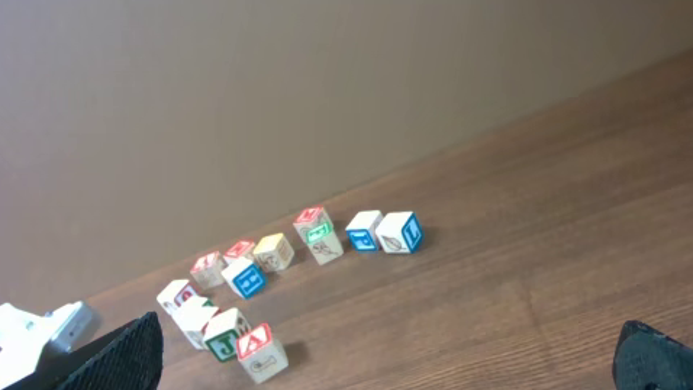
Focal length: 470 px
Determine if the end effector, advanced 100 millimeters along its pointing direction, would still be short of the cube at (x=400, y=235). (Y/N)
Y.
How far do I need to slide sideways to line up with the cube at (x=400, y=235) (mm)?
right: 9
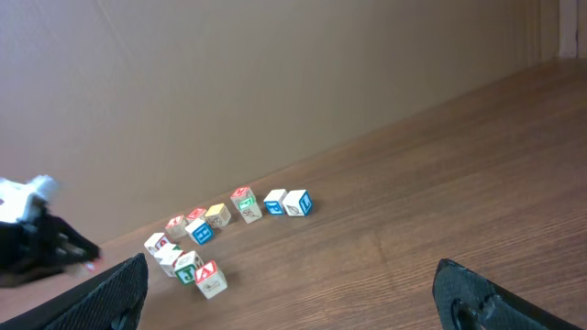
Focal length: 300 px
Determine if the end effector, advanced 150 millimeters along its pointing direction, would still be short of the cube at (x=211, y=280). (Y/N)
Y.
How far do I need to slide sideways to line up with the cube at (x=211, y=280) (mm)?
left: 101
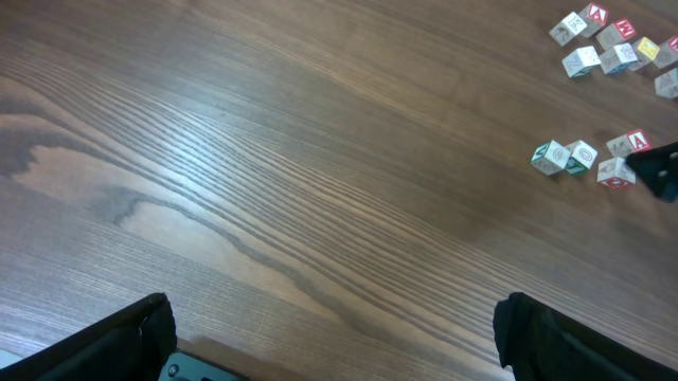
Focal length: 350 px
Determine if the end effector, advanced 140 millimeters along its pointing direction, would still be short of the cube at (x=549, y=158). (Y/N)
Y.
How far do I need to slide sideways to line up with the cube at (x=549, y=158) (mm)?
right: 267
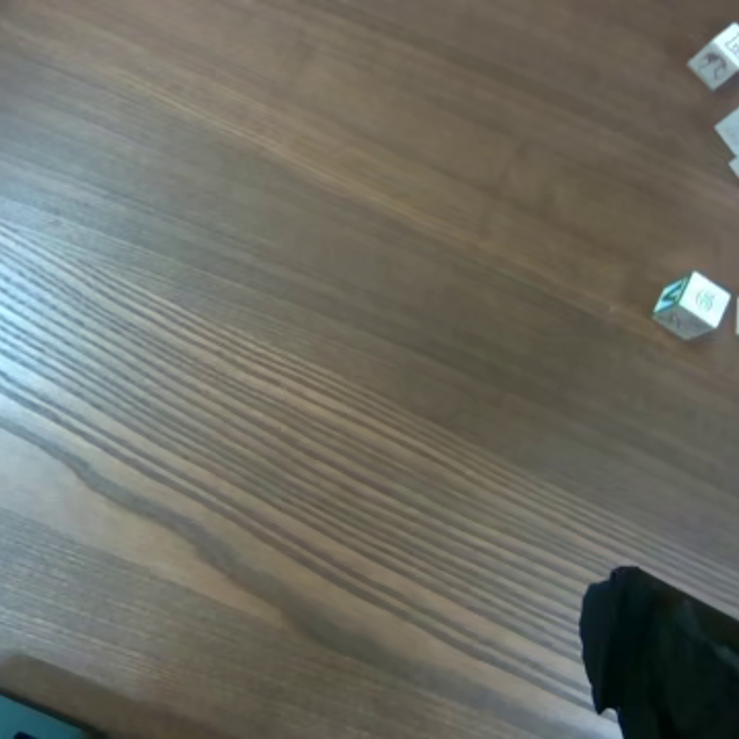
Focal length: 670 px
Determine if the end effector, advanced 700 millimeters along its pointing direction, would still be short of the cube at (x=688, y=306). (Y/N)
N.
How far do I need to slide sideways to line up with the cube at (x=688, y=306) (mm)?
right: 267
